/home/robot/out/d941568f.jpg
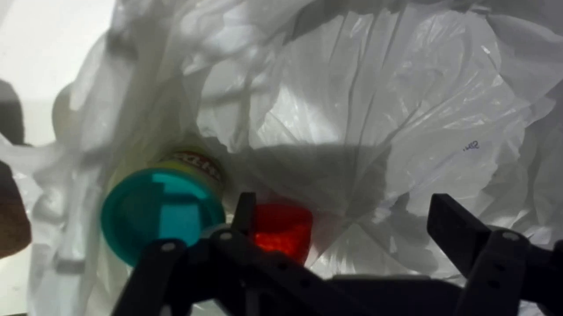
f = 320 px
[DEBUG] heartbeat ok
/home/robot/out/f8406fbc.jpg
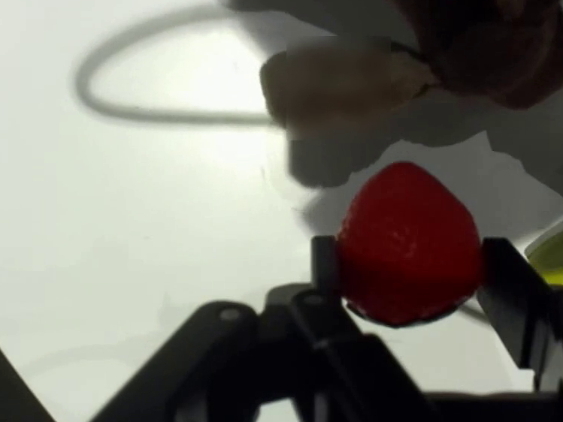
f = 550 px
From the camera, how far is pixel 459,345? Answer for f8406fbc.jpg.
26.6 centimetres from the camera.
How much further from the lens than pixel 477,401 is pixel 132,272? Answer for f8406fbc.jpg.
Pixel 132,272 is farther by 17.2 centimetres.
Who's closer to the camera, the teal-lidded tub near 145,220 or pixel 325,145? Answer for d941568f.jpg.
Going with the teal-lidded tub near 145,220.
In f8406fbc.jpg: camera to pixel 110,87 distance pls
Its depth is about 23.7 centimetres.
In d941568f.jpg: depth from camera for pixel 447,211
I'd say 14.2 centimetres.
